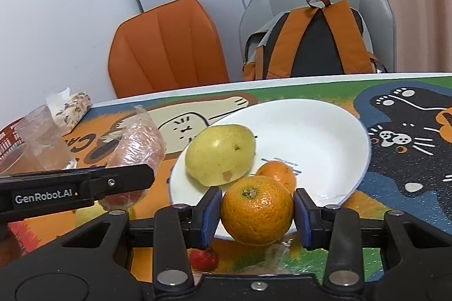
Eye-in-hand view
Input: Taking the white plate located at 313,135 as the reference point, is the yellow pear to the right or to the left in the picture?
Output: left
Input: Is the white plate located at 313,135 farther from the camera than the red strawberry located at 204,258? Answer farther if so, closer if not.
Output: farther
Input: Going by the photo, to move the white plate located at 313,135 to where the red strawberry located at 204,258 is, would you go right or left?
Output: left
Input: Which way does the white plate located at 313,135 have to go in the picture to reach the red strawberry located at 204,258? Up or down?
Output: down
